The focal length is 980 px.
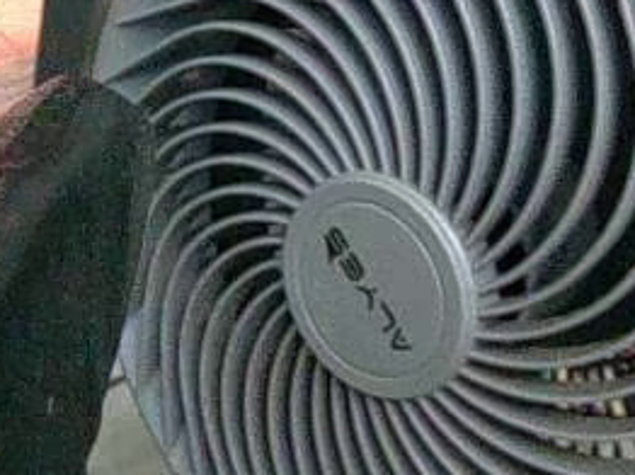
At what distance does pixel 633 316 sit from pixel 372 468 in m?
0.10

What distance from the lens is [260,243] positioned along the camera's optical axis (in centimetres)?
30.6

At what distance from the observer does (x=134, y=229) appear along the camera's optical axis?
9.9 cm

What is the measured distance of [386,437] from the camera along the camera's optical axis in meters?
0.29

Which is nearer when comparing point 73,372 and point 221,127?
point 73,372

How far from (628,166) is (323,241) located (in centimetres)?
9.0

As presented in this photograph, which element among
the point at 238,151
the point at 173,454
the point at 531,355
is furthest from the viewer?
the point at 173,454

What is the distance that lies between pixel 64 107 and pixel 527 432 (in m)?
0.20

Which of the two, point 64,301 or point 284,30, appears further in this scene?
point 284,30

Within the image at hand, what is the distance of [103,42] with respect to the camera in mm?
300

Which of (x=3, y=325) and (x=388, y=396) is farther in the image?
(x=388, y=396)

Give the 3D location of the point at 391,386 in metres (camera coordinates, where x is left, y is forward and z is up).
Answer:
(-0.020, 0.275, -0.040)

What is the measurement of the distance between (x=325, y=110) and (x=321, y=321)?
0.197ft

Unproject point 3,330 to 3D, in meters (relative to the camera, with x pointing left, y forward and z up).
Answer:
(0.021, 0.069, -0.006)

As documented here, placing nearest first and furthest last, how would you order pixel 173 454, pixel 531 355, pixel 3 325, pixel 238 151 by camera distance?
1. pixel 3 325
2. pixel 531 355
3. pixel 238 151
4. pixel 173 454

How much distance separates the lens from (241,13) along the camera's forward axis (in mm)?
279

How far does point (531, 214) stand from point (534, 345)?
0.124 ft

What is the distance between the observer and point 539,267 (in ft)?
0.80

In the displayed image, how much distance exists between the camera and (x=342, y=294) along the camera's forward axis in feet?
0.91

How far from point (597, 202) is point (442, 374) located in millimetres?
64

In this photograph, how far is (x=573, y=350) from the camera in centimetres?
24.5

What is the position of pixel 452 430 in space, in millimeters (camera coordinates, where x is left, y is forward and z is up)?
(-36, 271, -51)

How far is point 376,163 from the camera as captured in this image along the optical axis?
0.871ft
